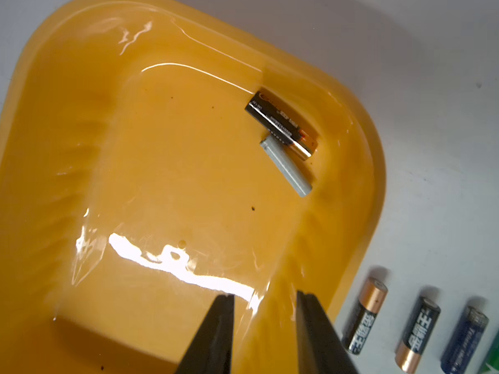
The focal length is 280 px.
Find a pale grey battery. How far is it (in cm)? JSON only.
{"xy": [271, 145], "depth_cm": 17.0}
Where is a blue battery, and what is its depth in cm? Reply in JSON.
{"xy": [473, 323], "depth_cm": 19.2}
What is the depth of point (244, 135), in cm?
17.9
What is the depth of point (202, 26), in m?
0.114
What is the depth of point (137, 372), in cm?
19.8
